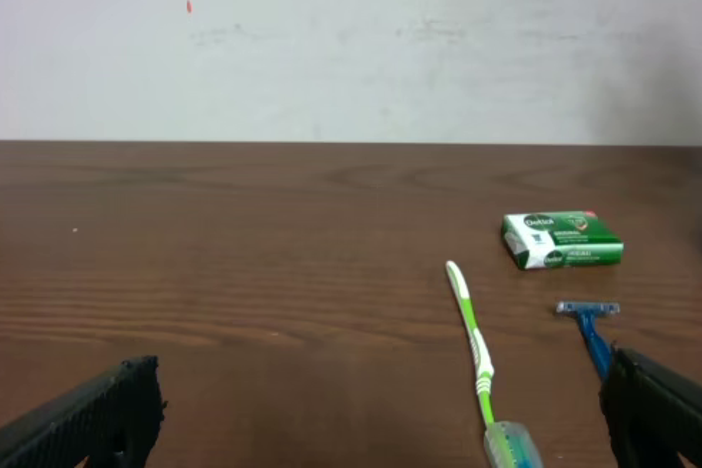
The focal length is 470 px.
How big is the green-and-white Dettol soap packet at column 564, row 238 along its longest side, in millimetres? Just the number.
93
What's the range from the camera to the blue razor at column 587, row 311, in millimetres? Just the number.
339
If I'm looking through this camera, how far away is the green-and-white Dettol soap packet at column 564, row 238, in millimetres? Just the number.
385
